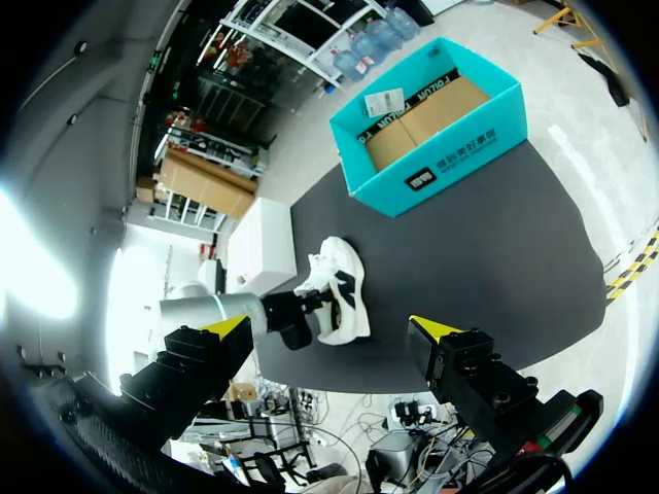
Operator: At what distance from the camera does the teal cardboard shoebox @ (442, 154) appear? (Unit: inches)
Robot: 13.0 inches.
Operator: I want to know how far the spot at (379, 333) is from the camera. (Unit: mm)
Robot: 476 millimeters.
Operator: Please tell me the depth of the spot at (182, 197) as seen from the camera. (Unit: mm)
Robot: 4003 millimeters.
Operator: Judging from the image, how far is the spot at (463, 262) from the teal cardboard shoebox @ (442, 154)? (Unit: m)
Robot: 0.209 meters.
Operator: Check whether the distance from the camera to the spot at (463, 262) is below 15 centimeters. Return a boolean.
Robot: False
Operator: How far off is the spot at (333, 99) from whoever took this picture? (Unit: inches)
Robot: 94.1 inches.
